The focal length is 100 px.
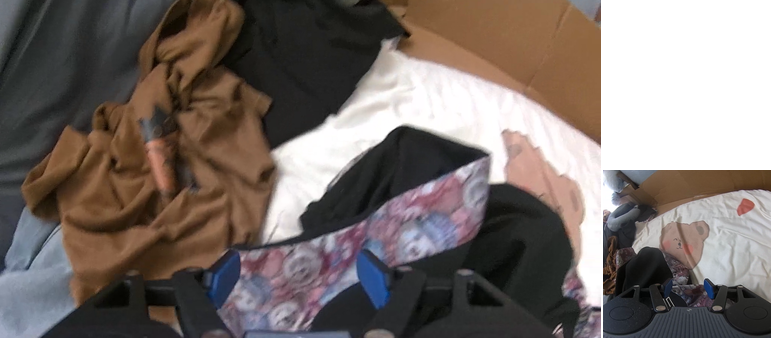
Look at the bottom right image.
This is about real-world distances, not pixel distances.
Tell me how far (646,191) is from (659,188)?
112 mm

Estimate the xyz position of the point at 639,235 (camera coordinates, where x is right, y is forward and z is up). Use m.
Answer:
(-0.248, 0.460, 0.097)

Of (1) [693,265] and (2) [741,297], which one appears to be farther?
(1) [693,265]

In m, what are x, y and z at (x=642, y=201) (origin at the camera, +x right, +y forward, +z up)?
(-0.310, 0.550, 0.369)

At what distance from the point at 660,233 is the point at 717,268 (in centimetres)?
26.0

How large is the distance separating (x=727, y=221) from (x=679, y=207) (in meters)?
0.225

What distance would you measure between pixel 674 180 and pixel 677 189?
54 millimetres

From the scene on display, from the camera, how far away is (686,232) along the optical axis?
11.51 inches

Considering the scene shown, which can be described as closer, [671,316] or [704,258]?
[671,316]

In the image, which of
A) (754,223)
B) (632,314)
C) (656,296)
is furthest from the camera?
(754,223)

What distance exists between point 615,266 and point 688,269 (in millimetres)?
484

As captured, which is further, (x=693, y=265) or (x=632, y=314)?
(x=693, y=265)

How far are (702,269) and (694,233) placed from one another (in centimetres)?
11.3

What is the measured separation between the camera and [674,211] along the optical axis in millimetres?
380

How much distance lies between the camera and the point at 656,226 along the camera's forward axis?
41.0 centimetres

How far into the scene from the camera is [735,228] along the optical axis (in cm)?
21.3

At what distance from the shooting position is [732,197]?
0.254 meters

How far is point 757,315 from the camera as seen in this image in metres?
0.040

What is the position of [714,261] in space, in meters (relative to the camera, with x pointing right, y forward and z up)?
(0.062, 0.210, -0.016)

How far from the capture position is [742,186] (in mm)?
231

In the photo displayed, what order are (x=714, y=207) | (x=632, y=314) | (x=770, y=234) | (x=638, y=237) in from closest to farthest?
(x=632, y=314)
(x=770, y=234)
(x=714, y=207)
(x=638, y=237)

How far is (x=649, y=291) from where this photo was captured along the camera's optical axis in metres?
0.080

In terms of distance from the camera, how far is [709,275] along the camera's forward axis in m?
0.202
